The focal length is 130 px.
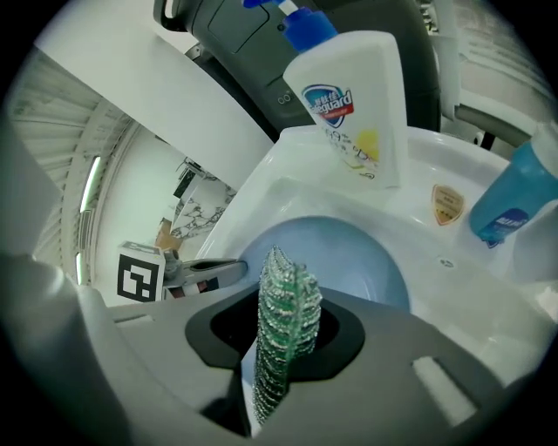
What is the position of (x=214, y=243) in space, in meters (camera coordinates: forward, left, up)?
(0.276, 0.147, -0.057)

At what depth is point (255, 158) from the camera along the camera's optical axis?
1.510 feet

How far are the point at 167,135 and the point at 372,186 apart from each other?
1.605ft

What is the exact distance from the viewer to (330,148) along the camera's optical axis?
19.4 centimetres

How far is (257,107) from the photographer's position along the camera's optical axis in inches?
15.10

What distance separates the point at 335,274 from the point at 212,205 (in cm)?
73.8

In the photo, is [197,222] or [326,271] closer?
[326,271]

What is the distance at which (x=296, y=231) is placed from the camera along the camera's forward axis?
0.207m

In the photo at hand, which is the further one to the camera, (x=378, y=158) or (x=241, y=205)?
(x=241, y=205)

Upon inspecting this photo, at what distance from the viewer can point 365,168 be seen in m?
0.112

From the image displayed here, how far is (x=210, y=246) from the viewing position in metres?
0.277

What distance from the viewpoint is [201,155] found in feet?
1.168

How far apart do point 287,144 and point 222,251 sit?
0.268m

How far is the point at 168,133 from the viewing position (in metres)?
0.270

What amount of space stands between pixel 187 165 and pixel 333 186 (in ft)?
2.956

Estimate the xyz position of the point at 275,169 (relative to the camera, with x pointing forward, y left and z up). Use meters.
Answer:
(0.260, 0.007, 0.100)

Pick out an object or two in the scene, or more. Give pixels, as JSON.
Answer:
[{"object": "blue bottle", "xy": [513, 206]}, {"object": "plate", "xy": [350, 266]}, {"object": "scrubber", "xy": [280, 327]}]
